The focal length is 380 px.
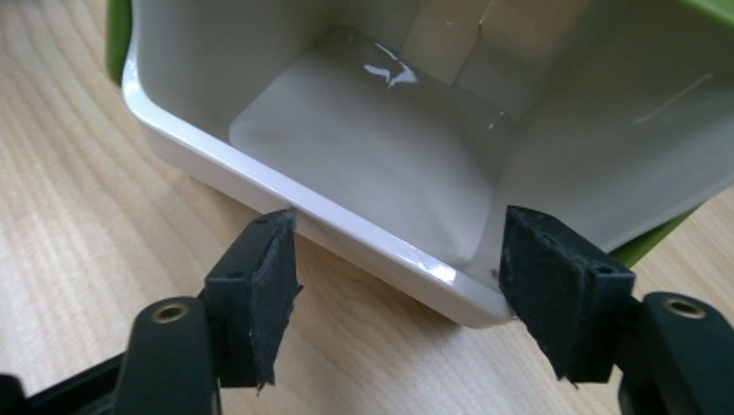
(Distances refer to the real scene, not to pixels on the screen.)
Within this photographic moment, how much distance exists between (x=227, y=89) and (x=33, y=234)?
93 millimetres

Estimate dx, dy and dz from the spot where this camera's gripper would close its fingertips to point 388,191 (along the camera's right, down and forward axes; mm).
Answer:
(2, -15, 77)

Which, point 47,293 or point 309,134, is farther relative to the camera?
point 309,134

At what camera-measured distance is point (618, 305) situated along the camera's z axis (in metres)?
0.064

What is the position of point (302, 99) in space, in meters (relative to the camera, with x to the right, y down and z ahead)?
(-0.035, -0.058, 0.203)

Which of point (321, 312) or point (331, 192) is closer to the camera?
point (321, 312)

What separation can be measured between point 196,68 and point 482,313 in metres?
0.131

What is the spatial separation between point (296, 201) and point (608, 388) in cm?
16.6

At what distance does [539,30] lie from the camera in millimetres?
193

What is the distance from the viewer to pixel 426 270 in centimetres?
9.4

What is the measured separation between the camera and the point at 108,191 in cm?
15.1

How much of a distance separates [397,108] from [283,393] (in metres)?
0.157

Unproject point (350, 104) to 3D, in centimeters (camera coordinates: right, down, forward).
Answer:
(-0.9, -5.7, 21.0)

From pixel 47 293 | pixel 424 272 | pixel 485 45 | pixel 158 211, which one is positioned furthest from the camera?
pixel 485 45

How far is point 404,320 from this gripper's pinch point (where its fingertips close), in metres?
0.061

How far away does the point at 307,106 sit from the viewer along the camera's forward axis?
0.202 metres

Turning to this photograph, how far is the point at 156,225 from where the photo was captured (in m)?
0.149

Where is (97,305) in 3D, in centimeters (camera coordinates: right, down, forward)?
(-9.4, 3.5, 13.1)

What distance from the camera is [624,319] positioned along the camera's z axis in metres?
0.064

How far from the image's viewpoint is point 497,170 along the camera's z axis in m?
0.212

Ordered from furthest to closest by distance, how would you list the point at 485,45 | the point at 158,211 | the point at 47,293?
the point at 485,45 > the point at 158,211 > the point at 47,293

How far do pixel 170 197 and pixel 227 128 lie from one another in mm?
45

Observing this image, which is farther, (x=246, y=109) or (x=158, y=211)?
(x=246, y=109)

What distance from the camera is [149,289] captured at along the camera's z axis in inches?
5.42

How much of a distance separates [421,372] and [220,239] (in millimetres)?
97

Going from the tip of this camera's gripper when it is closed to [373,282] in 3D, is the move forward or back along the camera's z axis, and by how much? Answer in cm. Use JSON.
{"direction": "forward", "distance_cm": 4.9}

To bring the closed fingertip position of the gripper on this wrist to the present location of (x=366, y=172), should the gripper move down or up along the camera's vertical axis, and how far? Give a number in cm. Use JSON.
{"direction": "up", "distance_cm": 2.4}
